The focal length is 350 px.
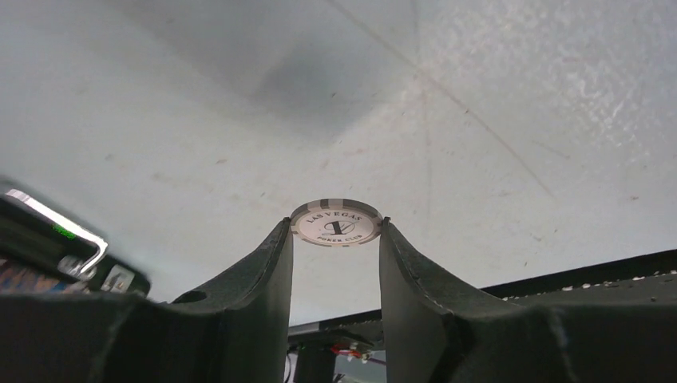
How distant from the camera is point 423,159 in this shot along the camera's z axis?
179mm

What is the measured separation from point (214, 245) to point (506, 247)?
0.240 m

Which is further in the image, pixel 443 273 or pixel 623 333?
pixel 443 273

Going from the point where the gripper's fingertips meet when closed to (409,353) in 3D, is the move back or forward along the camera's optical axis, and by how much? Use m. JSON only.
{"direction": "back", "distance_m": 0.068}

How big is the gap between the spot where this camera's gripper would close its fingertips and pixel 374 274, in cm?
17.8

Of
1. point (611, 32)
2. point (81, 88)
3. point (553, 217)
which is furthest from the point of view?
point (553, 217)

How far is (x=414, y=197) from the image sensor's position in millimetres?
207

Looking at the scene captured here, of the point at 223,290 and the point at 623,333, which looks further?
the point at 223,290

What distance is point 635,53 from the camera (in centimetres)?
11.9

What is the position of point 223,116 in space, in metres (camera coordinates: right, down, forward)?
(-0.060, -0.038, 0.173)

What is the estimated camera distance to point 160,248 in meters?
0.335

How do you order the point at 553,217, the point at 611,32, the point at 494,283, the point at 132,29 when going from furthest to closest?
1. the point at 494,283
2. the point at 553,217
3. the point at 132,29
4. the point at 611,32

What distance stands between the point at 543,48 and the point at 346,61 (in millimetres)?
72

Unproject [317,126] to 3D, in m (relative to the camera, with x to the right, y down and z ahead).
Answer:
(-0.012, -0.032, 0.170)

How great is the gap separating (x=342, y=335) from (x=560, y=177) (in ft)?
1.309

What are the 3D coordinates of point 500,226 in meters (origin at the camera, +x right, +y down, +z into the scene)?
(0.102, 0.022, 0.220)

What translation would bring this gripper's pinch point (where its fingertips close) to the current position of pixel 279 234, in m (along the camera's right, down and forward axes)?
(-0.021, -0.001, -0.026)

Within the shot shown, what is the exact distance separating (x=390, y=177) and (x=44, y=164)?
23.8cm

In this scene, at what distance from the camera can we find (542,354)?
0.036m

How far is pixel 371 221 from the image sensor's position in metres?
0.141

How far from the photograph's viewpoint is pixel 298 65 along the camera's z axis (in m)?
0.142

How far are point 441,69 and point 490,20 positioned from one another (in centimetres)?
2.4

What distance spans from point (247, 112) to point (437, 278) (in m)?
0.124

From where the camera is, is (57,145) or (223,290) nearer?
(223,290)

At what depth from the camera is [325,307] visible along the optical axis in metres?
0.420

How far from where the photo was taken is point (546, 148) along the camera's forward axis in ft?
0.526

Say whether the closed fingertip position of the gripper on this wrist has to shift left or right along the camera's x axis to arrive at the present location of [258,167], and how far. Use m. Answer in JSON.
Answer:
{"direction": "left", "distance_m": 0.048}
